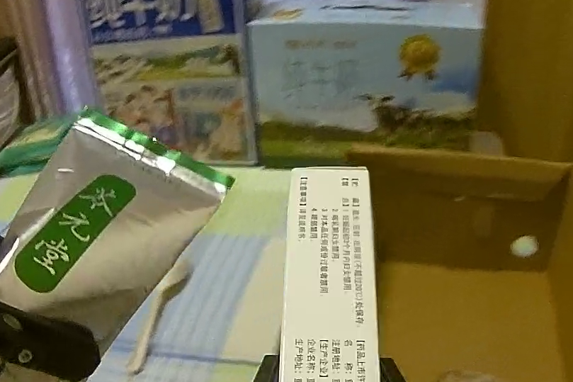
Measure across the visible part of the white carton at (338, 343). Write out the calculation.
Actual size ≈ 2.3 cm
Edges: (280, 343), (378, 343)
Apparent size = 378 − 280 = 98 px
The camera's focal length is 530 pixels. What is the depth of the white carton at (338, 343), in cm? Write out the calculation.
Depth = focal length × actual size ÷ apparent size = 530 × 2.3 ÷ 98 = 12.4 cm
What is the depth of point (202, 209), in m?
0.208
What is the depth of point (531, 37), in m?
0.674
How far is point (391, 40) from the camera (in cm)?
56.9
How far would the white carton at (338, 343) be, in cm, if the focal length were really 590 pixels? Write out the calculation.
Depth = focal length × actual size ÷ apparent size = 590 × 2.3 ÷ 98 = 13.8 cm
